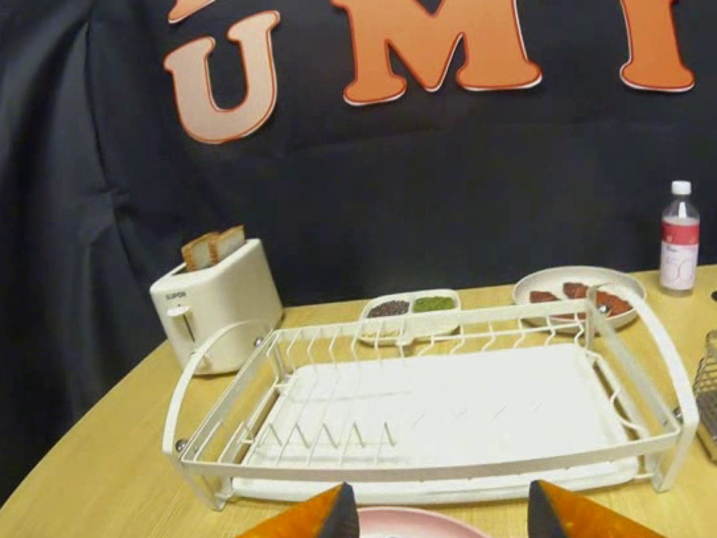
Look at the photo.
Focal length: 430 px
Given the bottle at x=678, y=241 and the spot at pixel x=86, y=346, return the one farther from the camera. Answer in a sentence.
Of the bottle at x=678, y=241 and the spot at pixel x=86, y=346, the more remote from the camera is the spot at pixel x=86, y=346.
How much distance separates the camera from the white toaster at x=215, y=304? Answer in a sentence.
In camera coordinates, the white toaster at x=215, y=304 has a depth of 55.5 cm.
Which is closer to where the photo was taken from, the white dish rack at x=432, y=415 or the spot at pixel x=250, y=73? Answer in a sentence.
Of the two, the white dish rack at x=432, y=415 and the spot at pixel x=250, y=73, the one nearest the camera is the white dish rack at x=432, y=415.
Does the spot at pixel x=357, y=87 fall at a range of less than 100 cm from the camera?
yes
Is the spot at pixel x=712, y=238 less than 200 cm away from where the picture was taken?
yes
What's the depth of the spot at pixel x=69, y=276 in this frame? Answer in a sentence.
From the viewpoint of this photo, the spot at pixel x=69, y=276 is 83.3 cm away.
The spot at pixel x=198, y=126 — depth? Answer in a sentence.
The spot at pixel x=198, y=126 sits 82.9 cm from the camera.
